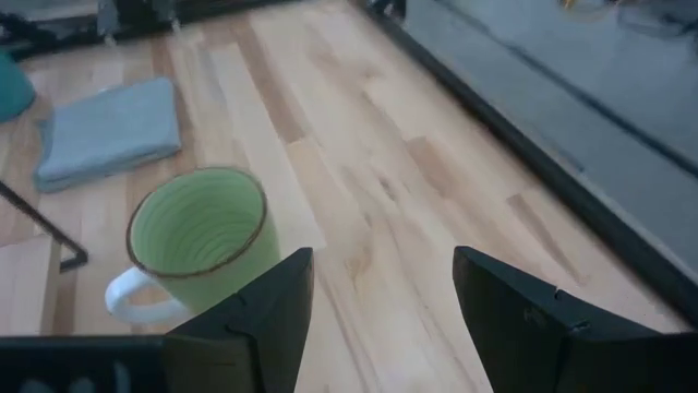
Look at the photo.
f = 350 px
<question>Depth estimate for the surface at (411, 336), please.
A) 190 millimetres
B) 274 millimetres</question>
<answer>B)</answer>
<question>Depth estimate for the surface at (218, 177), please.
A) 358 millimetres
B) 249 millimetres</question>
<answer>B)</answer>
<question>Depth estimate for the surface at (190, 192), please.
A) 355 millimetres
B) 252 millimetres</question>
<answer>B)</answer>
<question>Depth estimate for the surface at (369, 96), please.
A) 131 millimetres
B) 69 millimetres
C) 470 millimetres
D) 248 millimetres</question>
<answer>C)</answer>
